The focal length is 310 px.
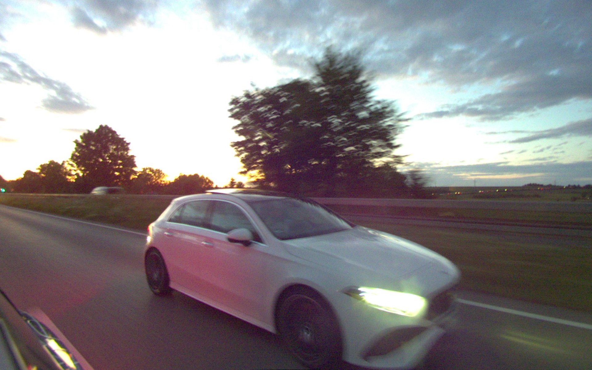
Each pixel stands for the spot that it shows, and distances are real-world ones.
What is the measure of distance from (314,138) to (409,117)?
7088 millimetres

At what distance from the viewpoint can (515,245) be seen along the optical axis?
5.07 metres

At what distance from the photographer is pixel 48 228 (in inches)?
478

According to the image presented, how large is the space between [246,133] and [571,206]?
22.0 m

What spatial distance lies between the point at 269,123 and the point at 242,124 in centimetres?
223

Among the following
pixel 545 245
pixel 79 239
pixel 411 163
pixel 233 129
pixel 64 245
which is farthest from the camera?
pixel 233 129

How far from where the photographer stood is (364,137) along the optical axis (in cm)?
2001

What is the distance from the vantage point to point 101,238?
9.22 m

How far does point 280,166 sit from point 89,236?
1772 cm

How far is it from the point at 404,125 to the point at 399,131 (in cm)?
54

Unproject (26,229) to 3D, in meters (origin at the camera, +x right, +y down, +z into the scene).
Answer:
(-10.15, 1.71, 11.81)

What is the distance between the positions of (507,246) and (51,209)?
2570 cm

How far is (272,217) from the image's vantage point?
4.94 metres

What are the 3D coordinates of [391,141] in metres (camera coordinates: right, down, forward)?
(6.44, -2.66, 19.85)

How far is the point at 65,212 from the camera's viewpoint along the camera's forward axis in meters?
18.4

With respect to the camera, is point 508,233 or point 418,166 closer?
point 508,233

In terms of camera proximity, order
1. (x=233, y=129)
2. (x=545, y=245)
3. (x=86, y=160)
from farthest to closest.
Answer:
(x=86, y=160), (x=233, y=129), (x=545, y=245)

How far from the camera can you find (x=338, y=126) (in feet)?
83.9

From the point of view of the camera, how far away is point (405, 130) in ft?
72.6

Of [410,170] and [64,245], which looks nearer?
[64,245]

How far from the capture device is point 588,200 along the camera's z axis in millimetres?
5872

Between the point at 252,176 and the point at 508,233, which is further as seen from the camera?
the point at 252,176

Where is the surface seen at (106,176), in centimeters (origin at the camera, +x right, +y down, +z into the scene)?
(-3242, -124, 5386)
